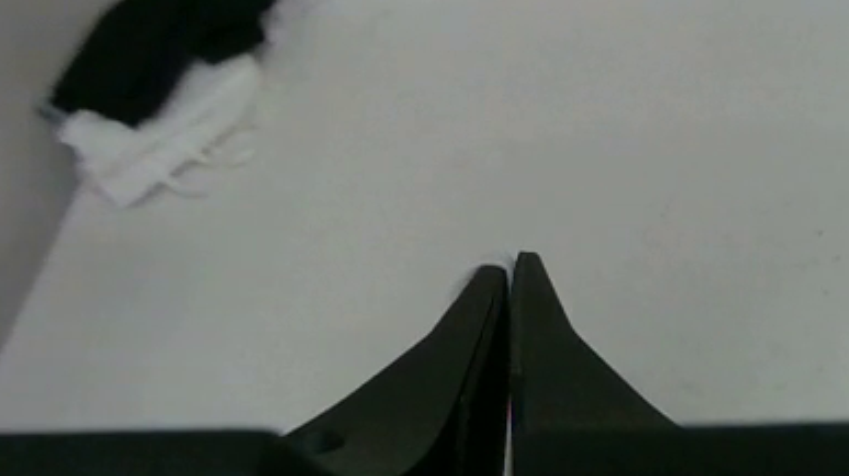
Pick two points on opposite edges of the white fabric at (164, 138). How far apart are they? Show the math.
True size ~ 16.9 cm
Edge pixels: (79, 173), (252, 104)
Apparent size = sqrt((252 - 79)**2 + (173 - 104)**2) = 186 px
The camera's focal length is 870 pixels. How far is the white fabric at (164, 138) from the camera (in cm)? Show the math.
Distance = focal length * true size / apparent size = 870 * 16.9 / 186 = 79.0 cm
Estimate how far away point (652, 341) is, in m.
0.537
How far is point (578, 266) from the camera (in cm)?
58.3
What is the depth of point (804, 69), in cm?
59.4
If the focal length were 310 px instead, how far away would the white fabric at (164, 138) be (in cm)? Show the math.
Distance = focal length * true size / apparent size = 310 * 16.9 / 186 = 28.2 cm
